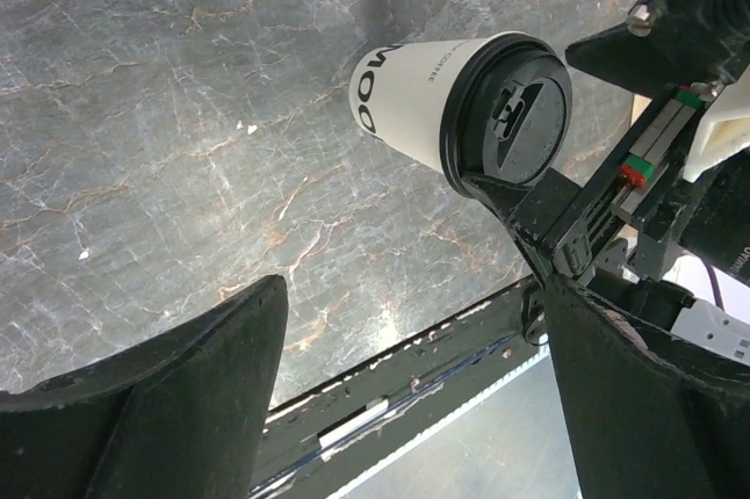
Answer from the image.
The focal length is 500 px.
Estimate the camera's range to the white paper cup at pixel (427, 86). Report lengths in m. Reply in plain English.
Measured from the camera, the white paper cup at pixel (427, 86) is 0.259 metres away.
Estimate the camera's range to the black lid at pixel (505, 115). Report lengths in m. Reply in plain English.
Measured from the camera, the black lid at pixel (505, 115) is 0.250 metres away.
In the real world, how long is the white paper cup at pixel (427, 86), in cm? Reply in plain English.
The longest measurement of the white paper cup at pixel (427, 86) is around 12.6 centimetres.
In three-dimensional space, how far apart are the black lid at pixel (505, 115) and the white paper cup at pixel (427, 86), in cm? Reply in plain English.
The distance separating the black lid at pixel (505, 115) and the white paper cup at pixel (427, 86) is roughly 4.3 centimetres.
